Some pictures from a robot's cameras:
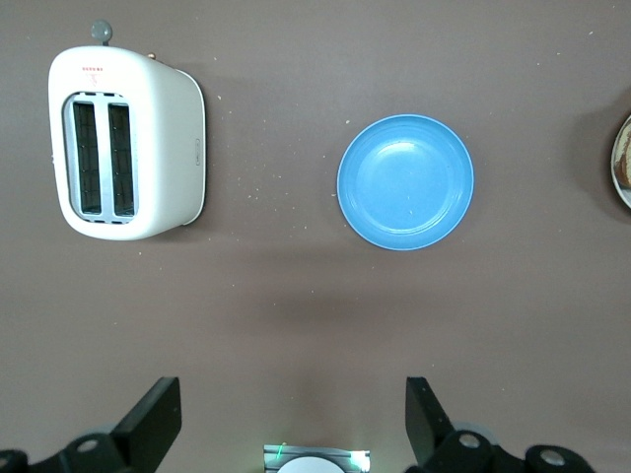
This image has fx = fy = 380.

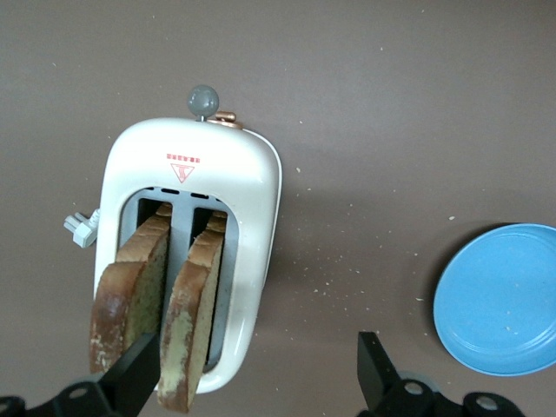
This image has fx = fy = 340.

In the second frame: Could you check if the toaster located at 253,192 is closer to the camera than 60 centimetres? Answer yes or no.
Yes.
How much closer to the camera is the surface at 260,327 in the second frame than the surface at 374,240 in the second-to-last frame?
14.6 centimetres.
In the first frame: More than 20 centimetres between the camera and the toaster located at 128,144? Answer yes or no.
Yes.
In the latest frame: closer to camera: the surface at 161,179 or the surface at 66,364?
The surface at 161,179.
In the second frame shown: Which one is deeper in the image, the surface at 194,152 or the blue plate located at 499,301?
The blue plate located at 499,301.
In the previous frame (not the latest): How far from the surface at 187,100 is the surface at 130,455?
~48.7 centimetres.
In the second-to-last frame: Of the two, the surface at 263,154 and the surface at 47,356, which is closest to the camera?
The surface at 263,154.
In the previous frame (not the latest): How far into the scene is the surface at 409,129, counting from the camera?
~55.5 centimetres.
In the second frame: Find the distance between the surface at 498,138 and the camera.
~39.0 centimetres.
